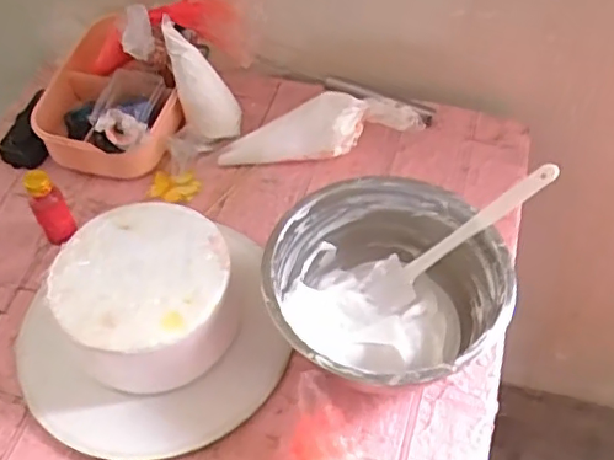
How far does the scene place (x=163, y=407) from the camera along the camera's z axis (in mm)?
574

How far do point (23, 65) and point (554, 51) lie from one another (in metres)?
0.748

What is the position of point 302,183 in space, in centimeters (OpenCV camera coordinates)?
(-0.5, -4.9, 73.3)

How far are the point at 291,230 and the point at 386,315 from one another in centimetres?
11.0

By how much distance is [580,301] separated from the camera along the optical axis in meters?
1.065

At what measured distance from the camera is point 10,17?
0.977m

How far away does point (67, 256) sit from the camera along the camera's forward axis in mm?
594

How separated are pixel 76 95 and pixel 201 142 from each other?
0.550 ft

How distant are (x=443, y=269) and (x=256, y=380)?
191 mm

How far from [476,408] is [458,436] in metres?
0.029

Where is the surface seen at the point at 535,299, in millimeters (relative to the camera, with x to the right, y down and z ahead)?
(359, 109, 1092)

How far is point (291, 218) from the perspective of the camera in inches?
22.84

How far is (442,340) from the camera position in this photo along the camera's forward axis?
0.575 meters

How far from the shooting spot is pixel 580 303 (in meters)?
1.068

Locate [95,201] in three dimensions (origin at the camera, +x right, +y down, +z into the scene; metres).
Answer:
(-0.223, -0.030, 0.728)

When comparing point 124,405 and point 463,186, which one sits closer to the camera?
point 124,405

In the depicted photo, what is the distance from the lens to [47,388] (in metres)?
0.595

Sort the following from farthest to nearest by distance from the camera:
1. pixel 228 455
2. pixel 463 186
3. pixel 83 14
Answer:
pixel 83 14 > pixel 463 186 > pixel 228 455

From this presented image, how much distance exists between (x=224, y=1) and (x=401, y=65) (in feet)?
0.745

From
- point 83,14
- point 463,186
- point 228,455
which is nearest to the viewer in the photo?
point 228,455

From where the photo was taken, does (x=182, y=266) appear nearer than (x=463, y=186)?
Yes

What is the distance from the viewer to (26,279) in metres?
0.675
